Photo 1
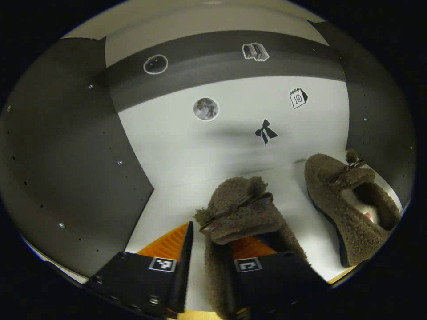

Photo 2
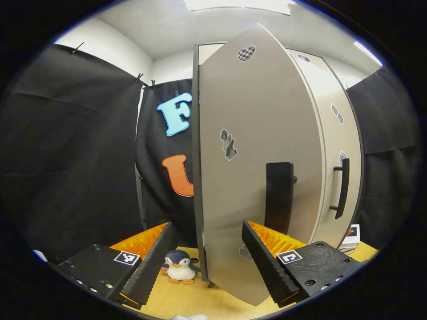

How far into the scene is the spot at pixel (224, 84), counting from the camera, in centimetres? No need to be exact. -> 29cm.
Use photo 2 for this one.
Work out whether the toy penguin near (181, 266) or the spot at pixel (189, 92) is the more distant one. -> The spot at pixel (189, 92).
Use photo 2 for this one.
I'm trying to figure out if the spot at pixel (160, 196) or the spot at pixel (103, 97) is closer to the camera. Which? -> The spot at pixel (103, 97).
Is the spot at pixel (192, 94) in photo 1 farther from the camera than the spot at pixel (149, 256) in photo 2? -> Yes.
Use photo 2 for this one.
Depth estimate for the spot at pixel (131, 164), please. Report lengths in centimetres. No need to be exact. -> 82cm.
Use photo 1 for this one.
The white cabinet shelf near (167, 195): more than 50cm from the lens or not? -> No.
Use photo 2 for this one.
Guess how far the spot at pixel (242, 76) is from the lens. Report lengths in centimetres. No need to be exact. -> 26cm.
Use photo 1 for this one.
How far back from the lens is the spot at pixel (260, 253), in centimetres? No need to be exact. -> 8cm.
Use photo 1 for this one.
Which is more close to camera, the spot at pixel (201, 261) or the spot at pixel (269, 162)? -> The spot at pixel (201, 261).
